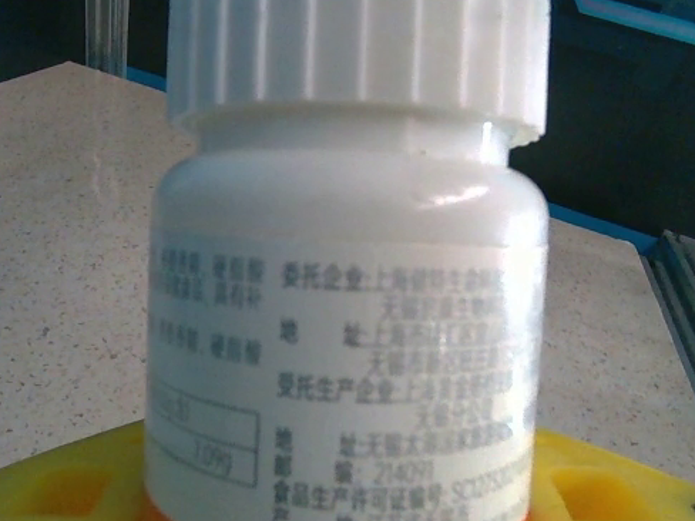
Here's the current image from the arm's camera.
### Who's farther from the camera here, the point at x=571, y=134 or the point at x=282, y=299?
point at x=571, y=134

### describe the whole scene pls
A white bottle with a ribbed screw cap and grey Chinese text on its label fills the middle of the view, with yellow gripper parts on either side at the bottom. Behind it is a light speckled surface with a dark area and blue edging beyond. A clear, upright object is partly visible at the top left.

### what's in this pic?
A close-up of a white plastic bottle with a ribbed white cap and a label printed in Chinese, with yellow gripper parts at the bottom edge.

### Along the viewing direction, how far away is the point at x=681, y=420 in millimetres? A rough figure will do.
393

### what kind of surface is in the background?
It's a pale, speckled tabletop.

